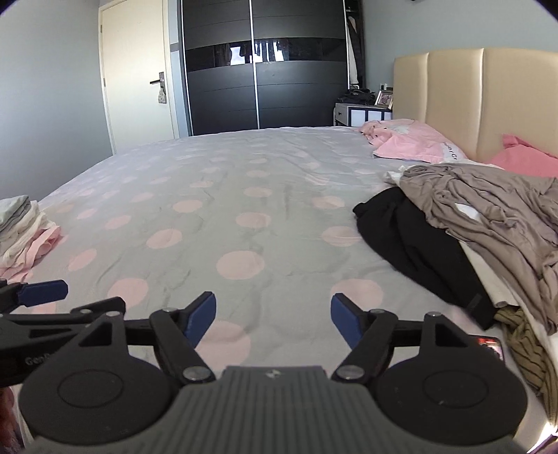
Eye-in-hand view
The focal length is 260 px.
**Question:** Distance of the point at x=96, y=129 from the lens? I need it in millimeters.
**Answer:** 2113 millimeters from the camera.

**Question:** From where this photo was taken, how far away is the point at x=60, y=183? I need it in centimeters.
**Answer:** It's 169 centimeters away.

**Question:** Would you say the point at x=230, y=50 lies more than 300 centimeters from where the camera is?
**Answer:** no

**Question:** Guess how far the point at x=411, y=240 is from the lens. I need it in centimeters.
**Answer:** The point at x=411, y=240 sits about 38 centimeters away.

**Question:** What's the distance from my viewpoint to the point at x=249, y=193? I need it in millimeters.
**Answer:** Looks like 646 millimeters.

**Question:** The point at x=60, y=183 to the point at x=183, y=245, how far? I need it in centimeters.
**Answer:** It comes to 219 centimeters.

